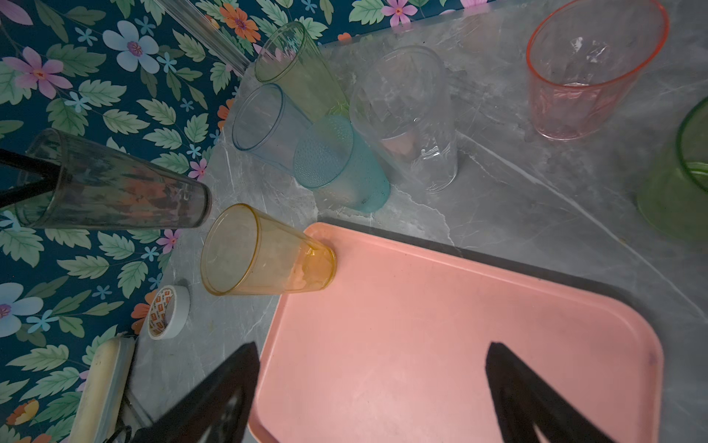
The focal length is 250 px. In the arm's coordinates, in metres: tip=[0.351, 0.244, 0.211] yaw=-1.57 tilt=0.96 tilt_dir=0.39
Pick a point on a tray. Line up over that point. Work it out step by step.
Tray: pixel (374, 349)
Where the gripper would land: (457, 336)
Offset right in the image ~ -0.094 m
Offset up in the image ~ -0.015 m
Image right, in the arm's axes = (cos(yaw), sin(yaw)) = (cos(-1.57), sin(-1.57)) = (0.001, -1.000)
Image up, in the arm's axes = (-sin(yaw), cos(yaw)) = (1.000, 0.001)
Move = offset right * image right + offset up * image up = -0.094 * (0.001, -1.000) + (-0.015) * (1.000, 0.001) = (-0.015, 0.094) m
Goal = tip + move = (0.351, 0.244) + (-0.015, 0.094) = (0.336, 0.338) m
Distance to move = sqrt((-0.015)**2 + 0.094**2) = 0.095 m
Lined up to begin with (within 0.02 m)? 0.095 >= 0.02, so no
